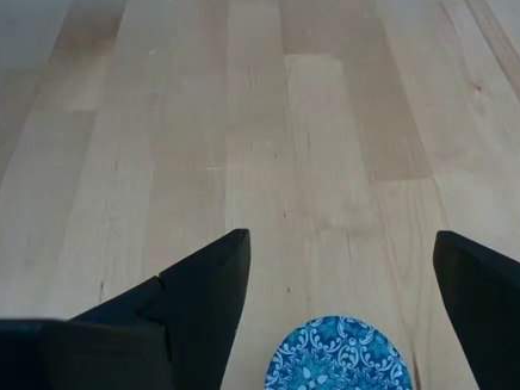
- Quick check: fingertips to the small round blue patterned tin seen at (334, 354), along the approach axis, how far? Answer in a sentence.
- The remaining forward travel before the fingers are even with the small round blue patterned tin seen at (334, 354) is 3.5 centimeters.
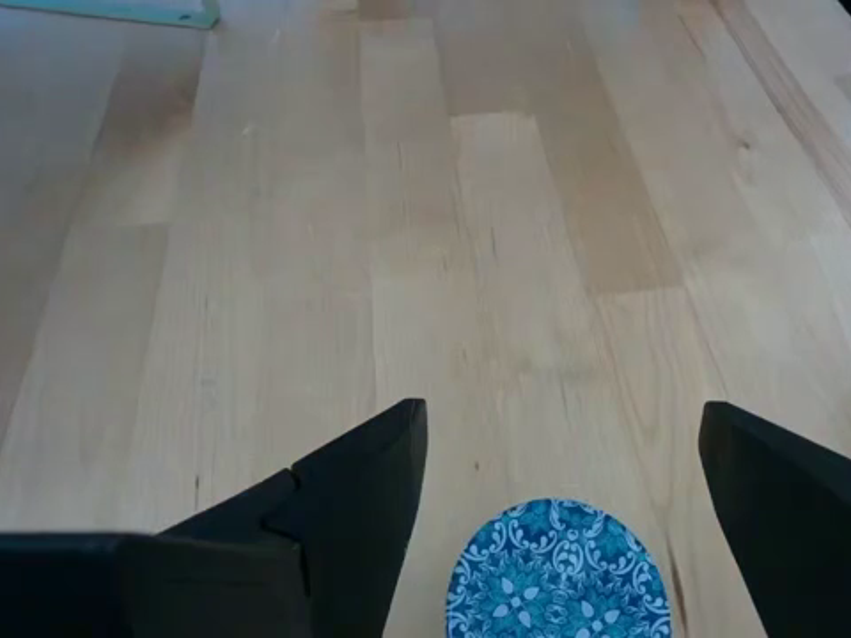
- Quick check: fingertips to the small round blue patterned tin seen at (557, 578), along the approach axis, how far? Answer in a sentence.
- The remaining forward travel before the fingers are even with the small round blue patterned tin seen at (557, 578) is 3.2 centimeters.
